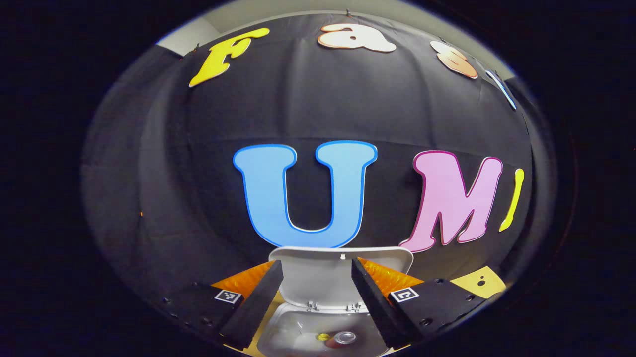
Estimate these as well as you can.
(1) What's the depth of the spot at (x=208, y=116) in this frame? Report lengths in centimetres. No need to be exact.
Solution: Estimated at 36 centimetres.
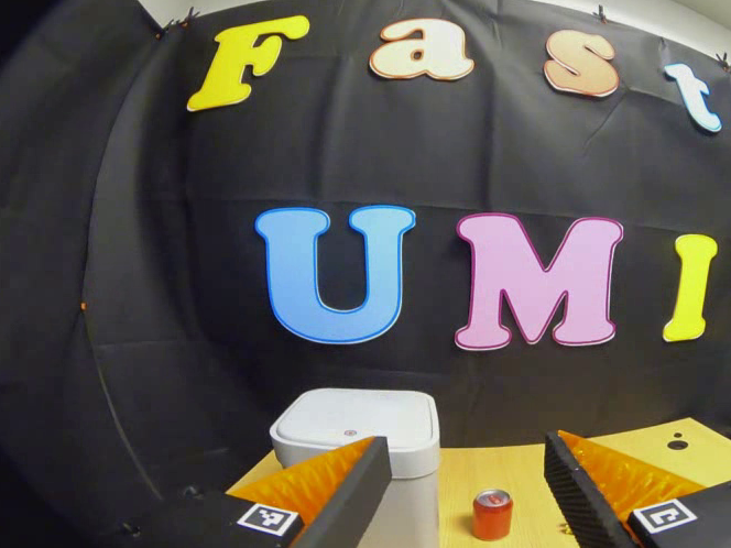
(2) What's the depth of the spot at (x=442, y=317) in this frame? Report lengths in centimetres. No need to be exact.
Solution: Estimated at 69 centimetres.
